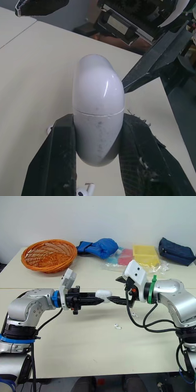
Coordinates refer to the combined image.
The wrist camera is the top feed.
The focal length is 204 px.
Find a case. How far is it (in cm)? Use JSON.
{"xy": [98, 110], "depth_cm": 7.3}
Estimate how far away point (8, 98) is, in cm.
30.5
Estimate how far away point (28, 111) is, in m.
0.295
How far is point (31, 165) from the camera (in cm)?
6.6
